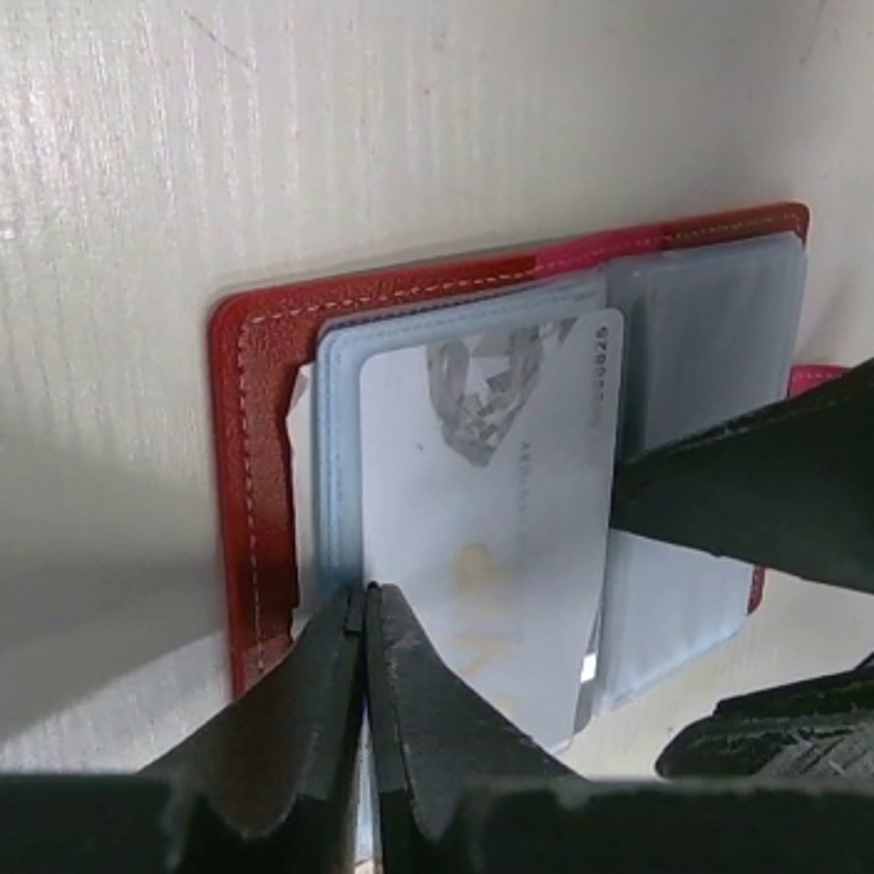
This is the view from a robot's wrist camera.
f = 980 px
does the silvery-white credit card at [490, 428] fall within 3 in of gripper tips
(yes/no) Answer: yes
